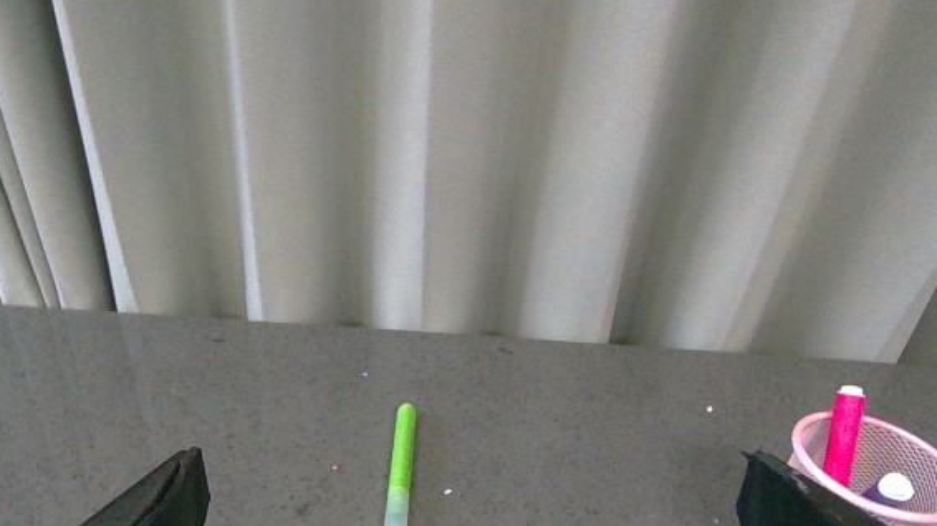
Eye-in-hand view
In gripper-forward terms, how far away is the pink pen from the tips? 244mm ahead.
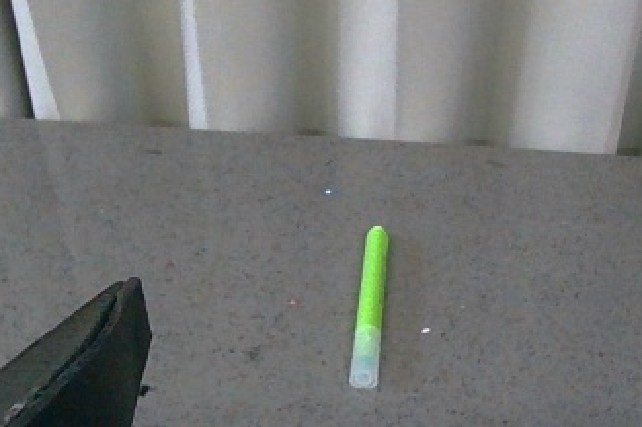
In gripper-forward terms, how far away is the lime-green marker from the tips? 246mm ahead.
